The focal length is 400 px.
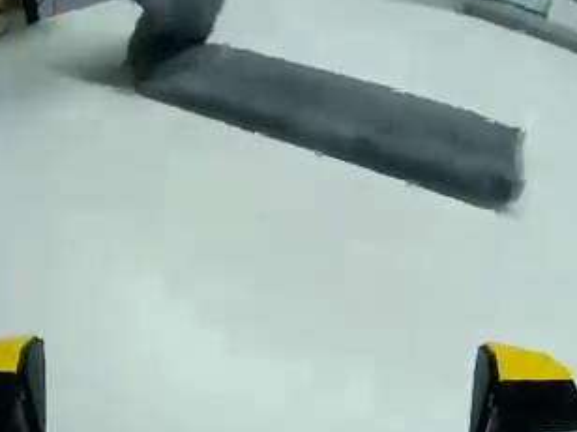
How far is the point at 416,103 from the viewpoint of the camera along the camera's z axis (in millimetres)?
356

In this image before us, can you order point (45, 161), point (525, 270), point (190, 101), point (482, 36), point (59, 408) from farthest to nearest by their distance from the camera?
1. point (482, 36)
2. point (190, 101)
3. point (45, 161)
4. point (525, 270)
5. point (59, 408)

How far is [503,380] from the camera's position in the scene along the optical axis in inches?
3.28

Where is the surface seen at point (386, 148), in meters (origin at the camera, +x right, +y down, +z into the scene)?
(0.076, -0.050, 0.296)

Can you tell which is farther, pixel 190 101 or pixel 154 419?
pixel 190 101

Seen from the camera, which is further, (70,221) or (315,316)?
(70,221)

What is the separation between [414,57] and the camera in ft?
1.796

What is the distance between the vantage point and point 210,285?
0.205 metres

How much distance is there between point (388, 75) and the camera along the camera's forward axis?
18.38 inches

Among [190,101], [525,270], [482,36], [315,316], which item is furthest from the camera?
[482,36]

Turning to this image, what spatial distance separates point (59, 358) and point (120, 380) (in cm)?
3.4

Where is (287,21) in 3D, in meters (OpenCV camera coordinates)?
(0.004, -0.353, 0.660)

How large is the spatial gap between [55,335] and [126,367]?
0.042 m

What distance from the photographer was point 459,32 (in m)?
0.738

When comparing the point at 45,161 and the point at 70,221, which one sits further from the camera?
the point at 45,161

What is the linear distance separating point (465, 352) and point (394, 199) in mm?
126

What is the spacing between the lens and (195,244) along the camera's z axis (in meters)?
0.227

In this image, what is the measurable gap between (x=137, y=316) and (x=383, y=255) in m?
0.141

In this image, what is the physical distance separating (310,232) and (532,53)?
79.9 cm

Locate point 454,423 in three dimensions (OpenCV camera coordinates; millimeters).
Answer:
(77, 96, 152)

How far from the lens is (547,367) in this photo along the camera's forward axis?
85mm

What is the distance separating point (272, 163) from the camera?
298 millimetres

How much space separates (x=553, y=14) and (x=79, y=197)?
7.813 feet
